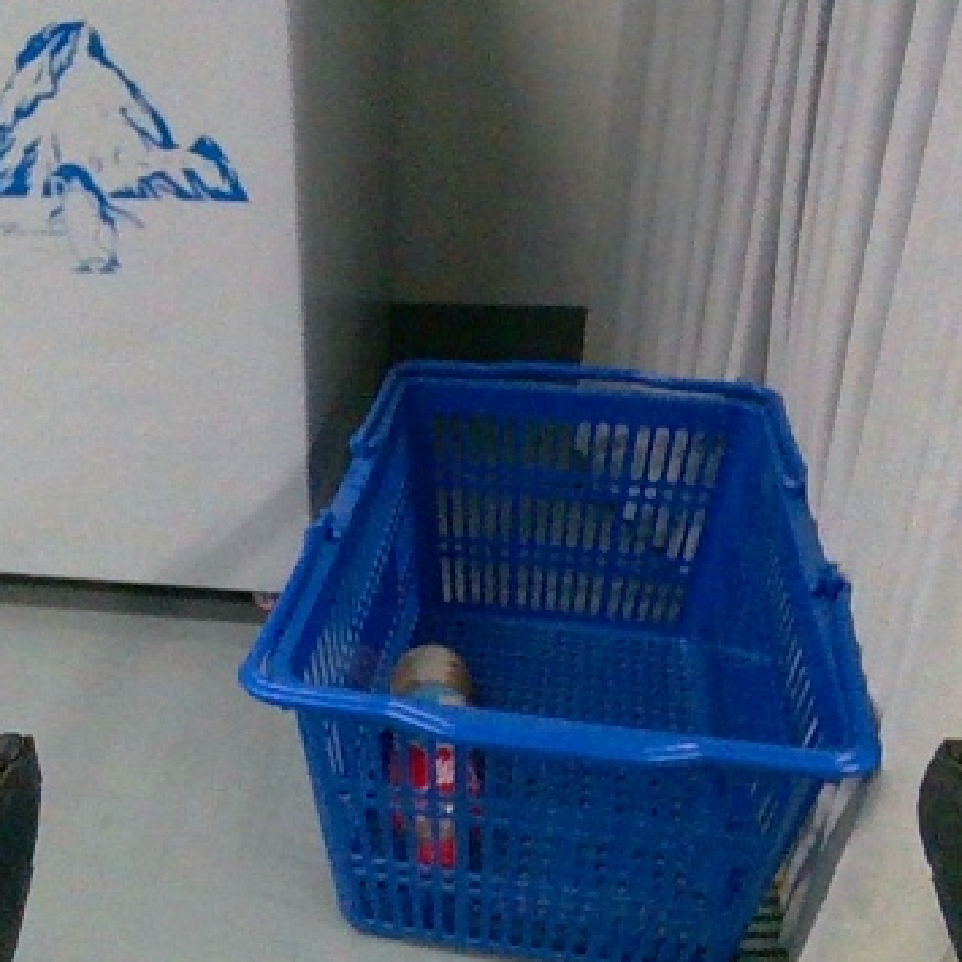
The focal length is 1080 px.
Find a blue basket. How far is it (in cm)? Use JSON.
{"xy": [589, 529], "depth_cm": 92.5}
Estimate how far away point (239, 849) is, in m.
0.78
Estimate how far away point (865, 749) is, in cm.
52.5
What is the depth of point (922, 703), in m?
0.52
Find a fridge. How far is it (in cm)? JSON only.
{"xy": [12, 150], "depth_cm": 76.1}
